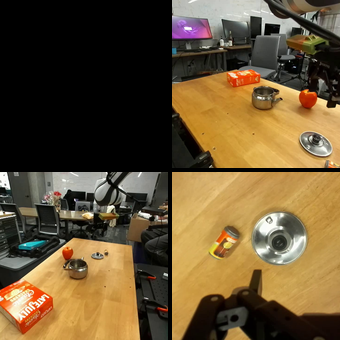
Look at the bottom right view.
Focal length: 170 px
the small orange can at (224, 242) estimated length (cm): 5.9
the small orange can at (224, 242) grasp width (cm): 2.5
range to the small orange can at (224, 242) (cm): 27.4
